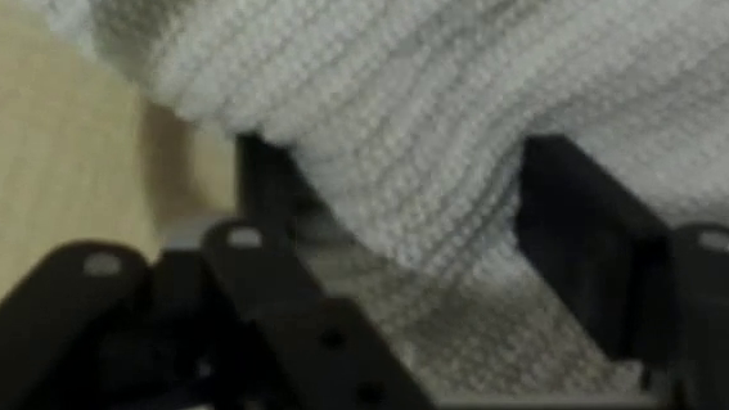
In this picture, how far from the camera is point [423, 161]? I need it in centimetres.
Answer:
15.5 cm
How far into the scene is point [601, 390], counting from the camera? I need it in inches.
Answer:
6.8 in
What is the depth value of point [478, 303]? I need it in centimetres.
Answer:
16.6 cm
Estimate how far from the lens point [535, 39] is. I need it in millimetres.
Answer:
153 mm
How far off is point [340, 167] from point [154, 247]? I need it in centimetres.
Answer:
4.1 cm
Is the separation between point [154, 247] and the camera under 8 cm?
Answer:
no
